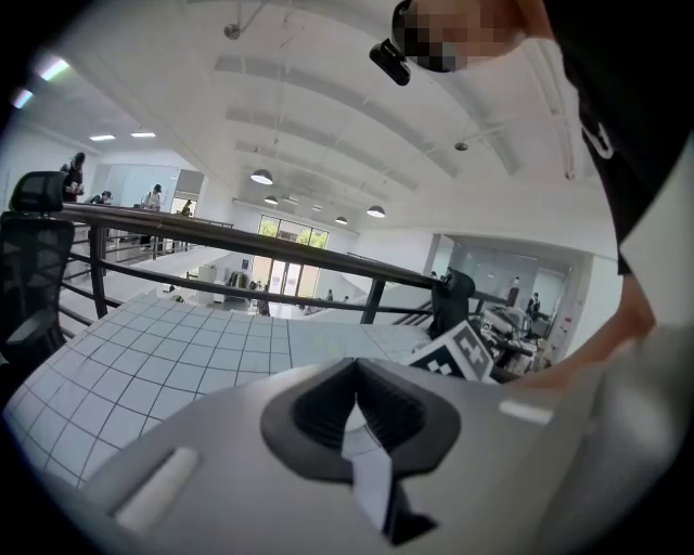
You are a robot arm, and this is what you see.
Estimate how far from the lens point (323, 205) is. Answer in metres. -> Around 5.95 m.
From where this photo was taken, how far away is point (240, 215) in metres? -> Estimated at 5.33 m.
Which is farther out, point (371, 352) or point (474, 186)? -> It's point (474, 186).
